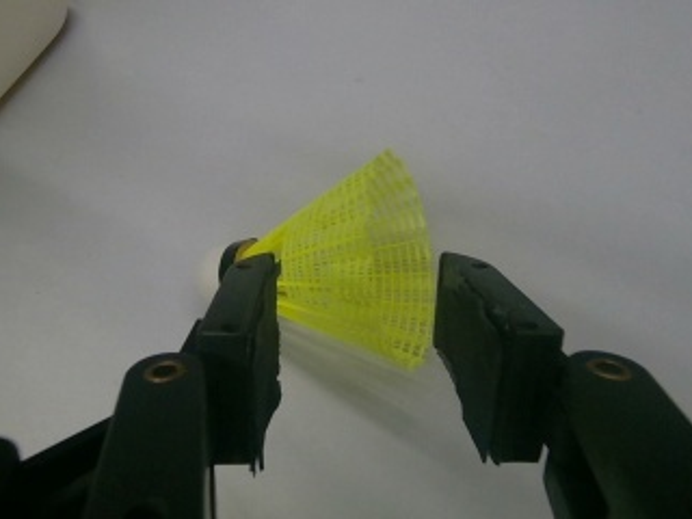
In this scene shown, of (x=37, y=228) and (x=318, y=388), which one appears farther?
(x=37, y=228)

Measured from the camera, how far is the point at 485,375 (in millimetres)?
81

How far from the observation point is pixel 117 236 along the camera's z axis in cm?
20.0

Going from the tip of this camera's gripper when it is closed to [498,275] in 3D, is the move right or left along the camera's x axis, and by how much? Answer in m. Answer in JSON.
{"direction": "right", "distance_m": 0.027}

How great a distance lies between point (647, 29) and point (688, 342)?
0.442ft

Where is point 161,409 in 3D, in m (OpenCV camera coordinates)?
(-0.024, 0.019, 0.059)

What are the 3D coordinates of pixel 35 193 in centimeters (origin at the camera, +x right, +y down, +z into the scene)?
(-15.0, -3.2, 21.6)

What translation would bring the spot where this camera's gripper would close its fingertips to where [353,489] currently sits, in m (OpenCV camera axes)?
(0.000, 0.067, 0.037)

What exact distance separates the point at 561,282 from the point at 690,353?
42 millimetres

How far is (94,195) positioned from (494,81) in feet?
0.611

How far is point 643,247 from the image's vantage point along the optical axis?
169 millimetres

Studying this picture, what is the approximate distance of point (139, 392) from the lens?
6.2 centimetres

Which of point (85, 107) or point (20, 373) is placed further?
point (85, 107)

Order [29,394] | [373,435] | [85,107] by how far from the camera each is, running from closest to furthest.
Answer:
[373,435], [29,394], [85,107]

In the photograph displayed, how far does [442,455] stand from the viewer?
15.1 cm

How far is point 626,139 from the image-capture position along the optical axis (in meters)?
0.186

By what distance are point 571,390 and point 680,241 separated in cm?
13.3

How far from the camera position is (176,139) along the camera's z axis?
0.217 meters

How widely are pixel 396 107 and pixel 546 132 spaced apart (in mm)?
62

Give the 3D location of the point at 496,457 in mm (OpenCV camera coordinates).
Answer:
(25, 33, 79)

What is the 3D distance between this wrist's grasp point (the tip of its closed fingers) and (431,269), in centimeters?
5.9

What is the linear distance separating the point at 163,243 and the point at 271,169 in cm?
5.6

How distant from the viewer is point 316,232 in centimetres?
13.9

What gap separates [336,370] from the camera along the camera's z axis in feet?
0.542

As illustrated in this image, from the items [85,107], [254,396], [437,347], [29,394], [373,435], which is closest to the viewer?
[254,396]

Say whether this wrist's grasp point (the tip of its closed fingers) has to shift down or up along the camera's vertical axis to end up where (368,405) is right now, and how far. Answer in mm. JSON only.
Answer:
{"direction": "down", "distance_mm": 43}

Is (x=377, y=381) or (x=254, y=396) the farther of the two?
(x=377, y=381)
